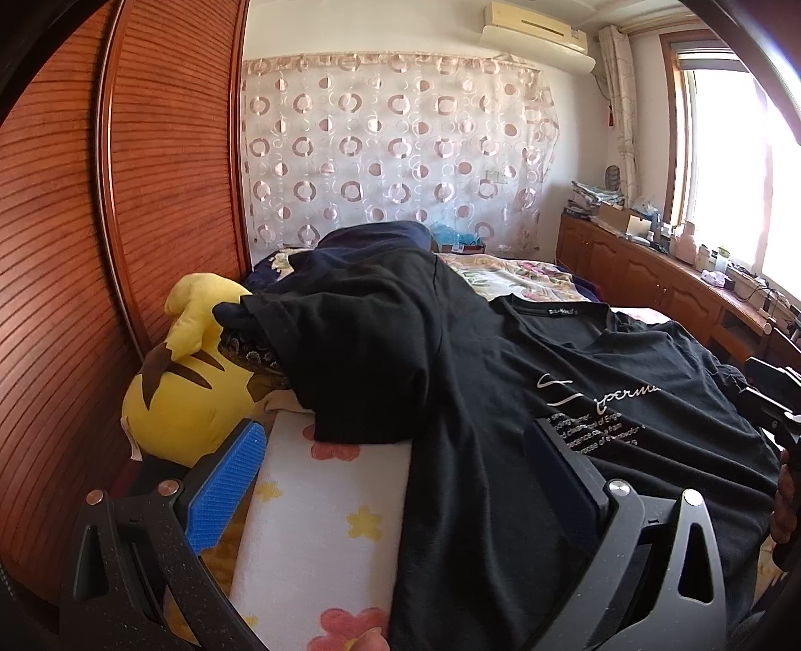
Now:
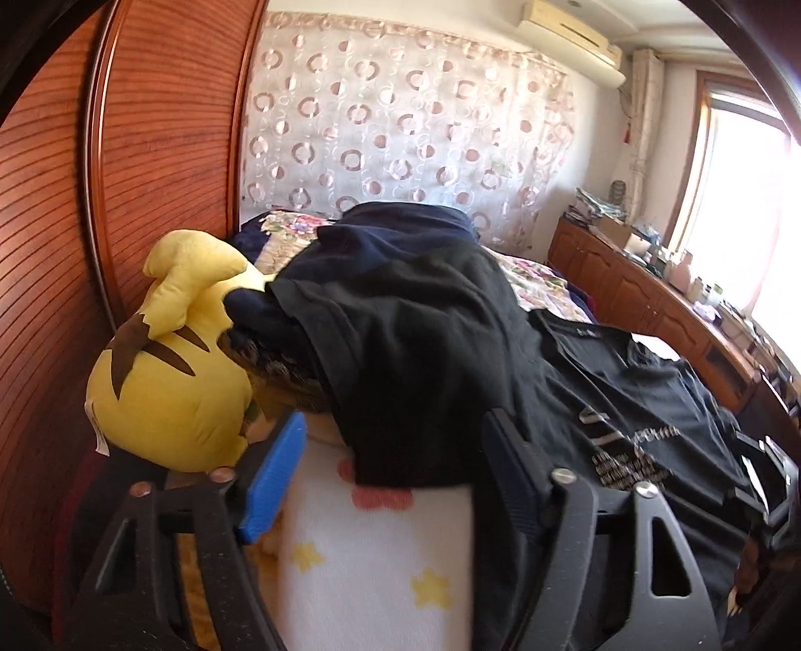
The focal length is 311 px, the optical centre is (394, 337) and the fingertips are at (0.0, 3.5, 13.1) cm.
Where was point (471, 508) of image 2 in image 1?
[409, 459]
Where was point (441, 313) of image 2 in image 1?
[356, 298]
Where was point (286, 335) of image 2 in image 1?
[251, 328]
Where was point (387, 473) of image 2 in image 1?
[336, 431]
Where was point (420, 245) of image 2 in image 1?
[362, 255]
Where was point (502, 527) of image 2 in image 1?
[432, 475]
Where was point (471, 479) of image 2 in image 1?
[410, 436]
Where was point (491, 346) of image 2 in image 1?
[401, 318]
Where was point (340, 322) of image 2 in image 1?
[281, 312]
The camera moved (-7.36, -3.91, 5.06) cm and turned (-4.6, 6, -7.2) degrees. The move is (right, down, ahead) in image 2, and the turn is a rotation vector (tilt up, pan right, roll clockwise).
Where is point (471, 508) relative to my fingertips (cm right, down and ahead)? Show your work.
Same point in image 1: (409, 459)
Lens distortion: too large to triangulate
Estimated depth ≈ 18.0 cm
Right of the camera ≈ 5.1 cm
Down from the camera ≈ 11.3 cm
From the fingertips = (right, down, depth) − fingertips = (5.1, 11.3, 18.0) − (0.0, 3.5, 13.1) = (5.1, 7.8, 4.9) cm
If I closed now, would that point be between the fingertips? no
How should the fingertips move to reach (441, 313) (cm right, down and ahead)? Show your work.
Same point in image 1: (356, 298)
Lens distortion: small
With the camera's turn undone = (356, 298) rotated by (4.6, -6, 7.2) degrees = (329, 265)
Shift in x = 329 − 441 = -112 px
Pixels from centre = 329 − 394 = -65 px
Depth = (focal length × move right − pixels from centre × move ahead) / shift = (311 × (-7.36) − (-65) × 5.06) / (-112) = (-2288.96 − (-328.9)) / (-112) = -1960.06 / (-112) = 17.5 cm
Right of the camera = (x − centre x) × depth / focal length = (441 − 394) × 17.5 / 311 = 2.6 cm
Down from the camera = (y − centre y) × depth / focal length = (313 − 337) × 17.5 / 311 = -1.4 cm
From the fingertips = (right, down, depth) − fingertips = (2.6, -1.4, 17.5) − (0.0, 3.5, 13.1) = (2.6, -4.9, 4.4) cm
If I closed now, would that point be between the fingertips? no
